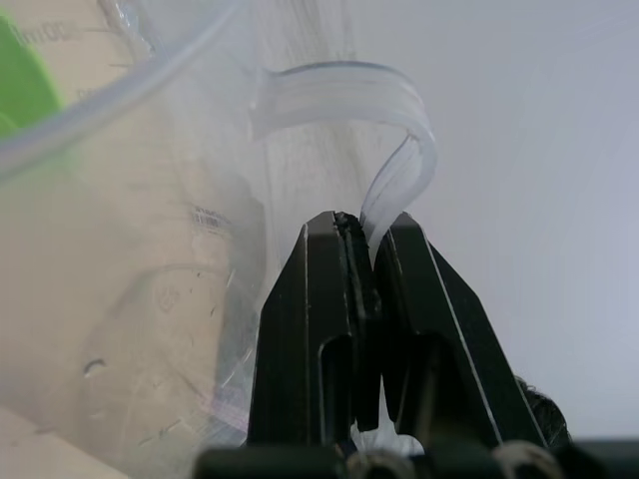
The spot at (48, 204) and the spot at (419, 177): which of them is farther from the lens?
the spot at (48, 204)

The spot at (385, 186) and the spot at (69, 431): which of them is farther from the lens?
the spot at (69, 431)

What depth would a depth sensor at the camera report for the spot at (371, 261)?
6.8 centimeters

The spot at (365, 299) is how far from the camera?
6.0 centimeters

